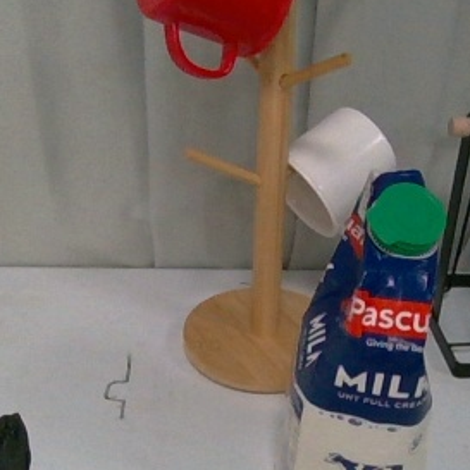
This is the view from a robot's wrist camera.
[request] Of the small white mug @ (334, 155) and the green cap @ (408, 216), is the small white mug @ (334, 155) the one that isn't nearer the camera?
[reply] yes
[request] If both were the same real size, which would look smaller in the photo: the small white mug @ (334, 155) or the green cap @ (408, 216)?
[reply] the small white mug
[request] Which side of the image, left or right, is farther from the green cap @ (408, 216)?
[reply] left
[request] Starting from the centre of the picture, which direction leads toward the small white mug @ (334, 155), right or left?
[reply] right
